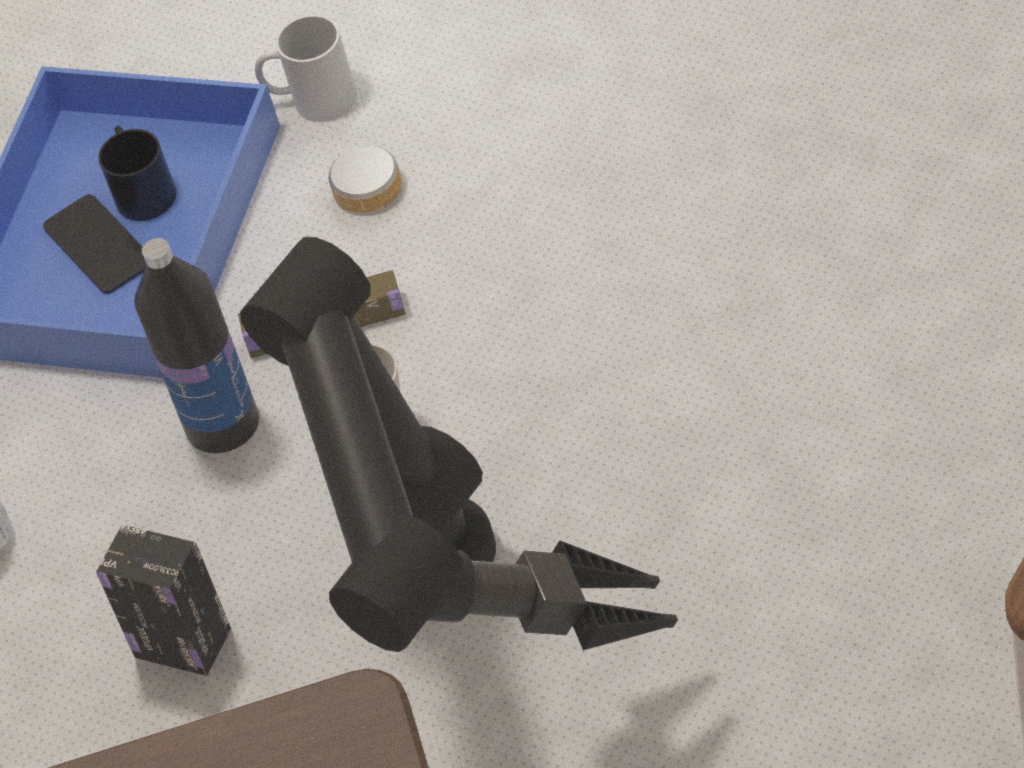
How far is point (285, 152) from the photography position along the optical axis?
13.880 feet

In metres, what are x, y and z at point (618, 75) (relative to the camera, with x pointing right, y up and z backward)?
(0.130, 0.376, -4.216)

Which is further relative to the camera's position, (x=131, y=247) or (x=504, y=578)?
(x=131, y=247)

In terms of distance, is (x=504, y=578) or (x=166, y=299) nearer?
(x=504, y=578)

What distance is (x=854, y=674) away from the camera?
3624mm

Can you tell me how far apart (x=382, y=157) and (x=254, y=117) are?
0.542ft

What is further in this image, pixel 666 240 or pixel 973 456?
pixel 666 240

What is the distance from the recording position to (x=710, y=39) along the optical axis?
4.228m

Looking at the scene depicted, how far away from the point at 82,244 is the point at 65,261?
0.029 meters

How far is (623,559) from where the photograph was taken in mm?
3766

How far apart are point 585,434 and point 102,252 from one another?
0.676 metres

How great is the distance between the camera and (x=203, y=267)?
13.342 ft

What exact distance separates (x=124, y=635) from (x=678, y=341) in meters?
0.715

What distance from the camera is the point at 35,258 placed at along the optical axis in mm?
4187

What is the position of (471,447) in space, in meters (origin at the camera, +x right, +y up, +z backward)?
(-0.046, -0.072, -3.897)

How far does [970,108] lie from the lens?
408.6 centimetres

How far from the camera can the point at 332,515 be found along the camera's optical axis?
3.871 m
